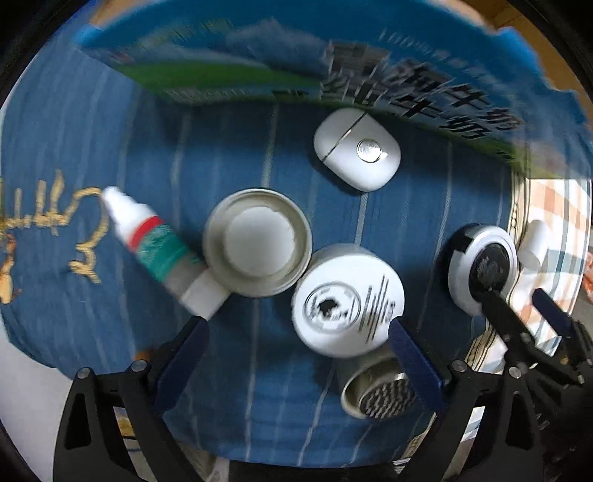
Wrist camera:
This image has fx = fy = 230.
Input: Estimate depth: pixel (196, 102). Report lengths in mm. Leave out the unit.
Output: 102
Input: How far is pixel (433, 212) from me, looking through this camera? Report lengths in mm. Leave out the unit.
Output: 121
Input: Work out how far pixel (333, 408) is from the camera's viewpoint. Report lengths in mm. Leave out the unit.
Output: 155
